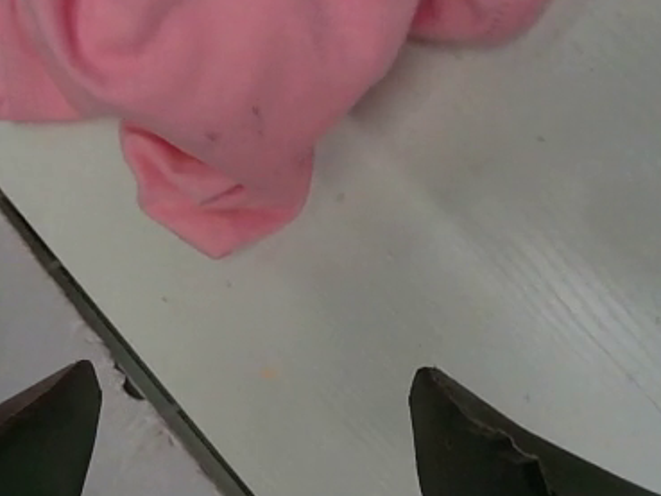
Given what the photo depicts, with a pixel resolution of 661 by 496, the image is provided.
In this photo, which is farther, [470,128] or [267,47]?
[470,128]

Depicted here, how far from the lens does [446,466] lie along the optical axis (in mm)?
120

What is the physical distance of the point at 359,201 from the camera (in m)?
0.26

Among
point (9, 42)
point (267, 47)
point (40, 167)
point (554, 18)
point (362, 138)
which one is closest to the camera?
point (267, 47)

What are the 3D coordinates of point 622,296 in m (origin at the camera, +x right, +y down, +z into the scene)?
(0.089, 0.015, 0.220)

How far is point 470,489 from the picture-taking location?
0.10 meters

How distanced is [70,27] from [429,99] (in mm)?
113

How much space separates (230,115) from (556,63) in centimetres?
9.8

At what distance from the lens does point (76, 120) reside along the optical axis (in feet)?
1.02

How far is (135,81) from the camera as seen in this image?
0.591ft

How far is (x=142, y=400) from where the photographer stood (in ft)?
1.09

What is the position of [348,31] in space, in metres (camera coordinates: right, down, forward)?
(0.004, -0.055, 0.183)

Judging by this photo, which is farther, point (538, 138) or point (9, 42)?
point (9, 42)

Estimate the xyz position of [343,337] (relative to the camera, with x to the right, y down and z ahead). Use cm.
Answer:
(0.5, 3.5, 27.1)

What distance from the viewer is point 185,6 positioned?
0.570 feet

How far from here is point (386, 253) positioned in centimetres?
25.4

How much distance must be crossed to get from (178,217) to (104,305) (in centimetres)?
9.4

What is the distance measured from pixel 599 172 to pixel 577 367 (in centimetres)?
6.3

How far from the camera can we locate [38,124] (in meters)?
0.32

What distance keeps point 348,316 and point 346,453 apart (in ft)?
0.20

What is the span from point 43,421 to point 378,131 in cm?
16.4

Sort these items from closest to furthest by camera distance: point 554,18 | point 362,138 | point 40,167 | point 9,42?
point 554,18, point 362,138, point 9,42, point 40,167
